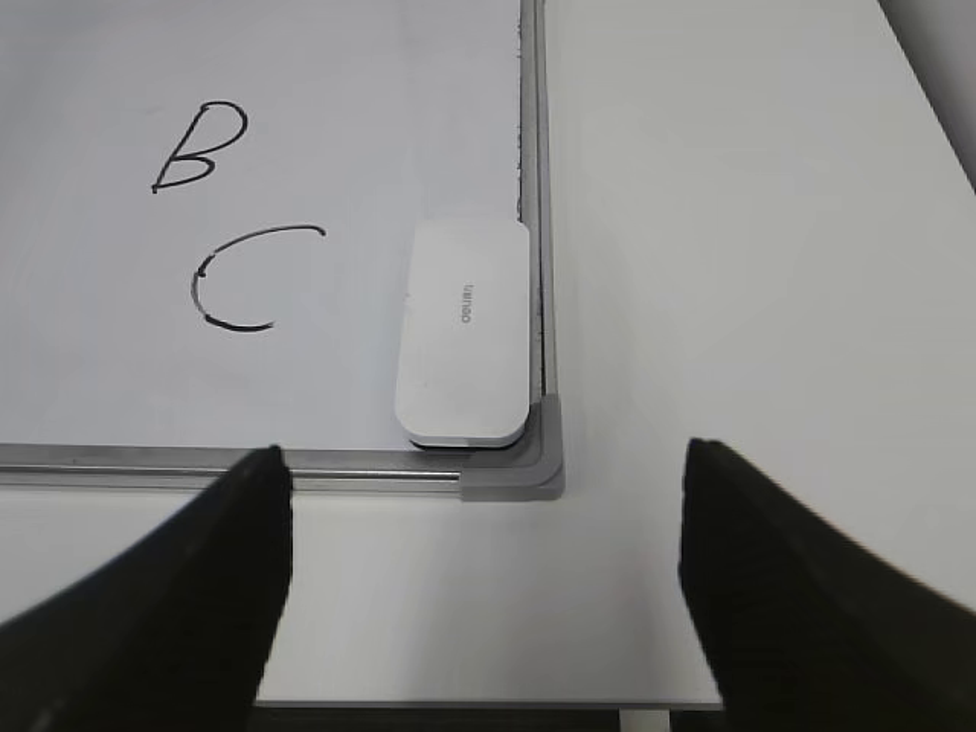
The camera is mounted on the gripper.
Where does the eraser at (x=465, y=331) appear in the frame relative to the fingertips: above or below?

Above.

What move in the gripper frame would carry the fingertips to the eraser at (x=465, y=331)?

Left: 0.5 centimeters / down: 7.0 centimeters / forward: 22.3 centimeters.

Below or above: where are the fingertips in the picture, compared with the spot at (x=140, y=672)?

Above.

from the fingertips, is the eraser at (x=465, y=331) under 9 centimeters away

No.

